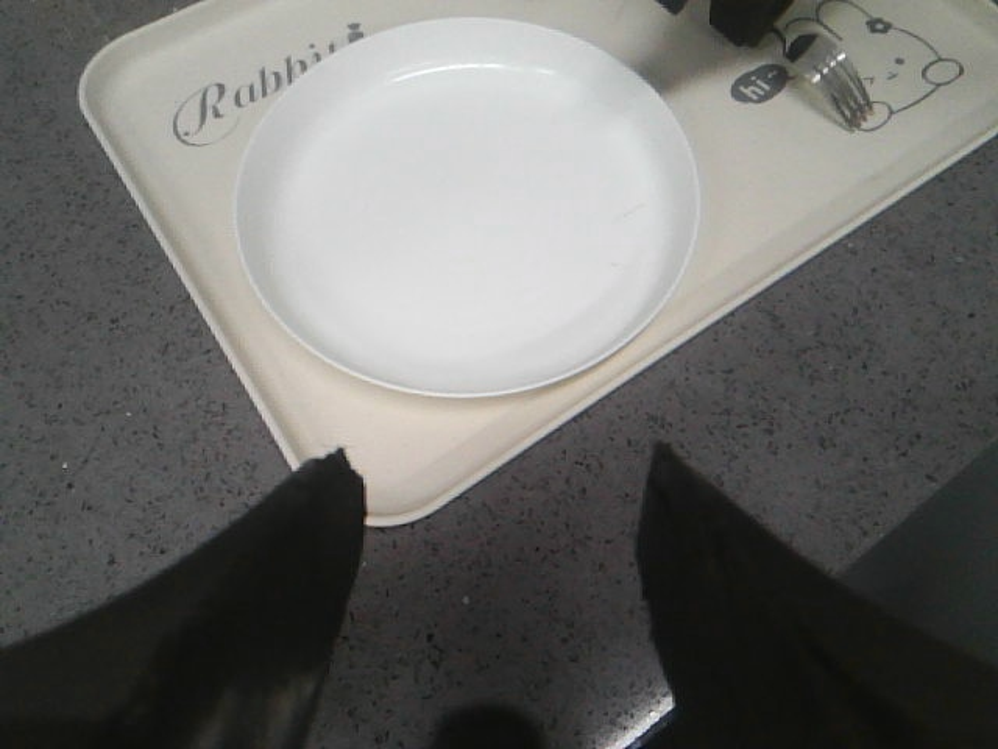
the fork size along longest axis = 4.6cm.
the tray at column 175, row 94 ↔ the fork at column 816, row 55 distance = 28.8cm.
